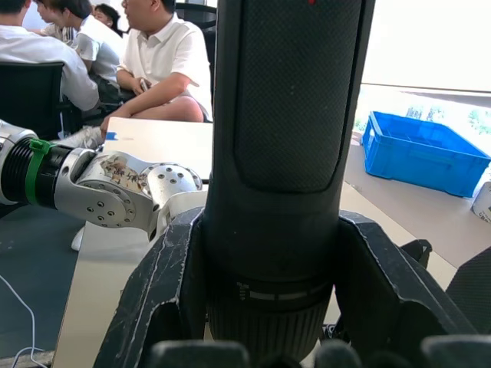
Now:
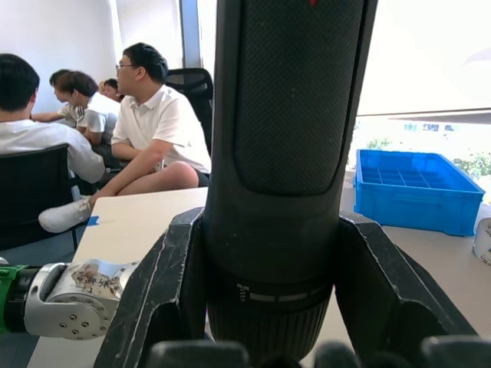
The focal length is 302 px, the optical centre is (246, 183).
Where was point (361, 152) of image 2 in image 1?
[374, 113]
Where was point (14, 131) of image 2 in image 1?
[6, 37]
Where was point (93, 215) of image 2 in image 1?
[109, 131]
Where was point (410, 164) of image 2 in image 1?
[417, 131]
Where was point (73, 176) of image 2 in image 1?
[62, 101]
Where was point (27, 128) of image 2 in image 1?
[20, 36]
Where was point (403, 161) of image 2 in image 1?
[412, 127]
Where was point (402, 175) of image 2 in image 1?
[410, 138]
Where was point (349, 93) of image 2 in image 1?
on the gripper
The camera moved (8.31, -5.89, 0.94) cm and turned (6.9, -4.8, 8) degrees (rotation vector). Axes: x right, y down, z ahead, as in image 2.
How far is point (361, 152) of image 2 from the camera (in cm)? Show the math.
Match in image 1: (374, 113)
Lens distortion: small
With the camera's turn undone = (374, 113) rotated by (-6.9, 4.8, -8) degrees = (393, 129)
Parallax in x = 393 - 361 = 32 px
Pixels from centre = 393 - 246 = 147 px
Depth = (focal length * move right - pixels from centre * move ahead) / parallax = (302 * 8.31 - 147 * 0.94) / 32 = (2509.62 - 138.18) / 32 = 2371.44 / 32 = 74.1 cm
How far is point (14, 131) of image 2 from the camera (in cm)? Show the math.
Match in image 1: (6, 37)
Lens distortion: too large to triangulate
Depth by eye ≈ 104.5 cm
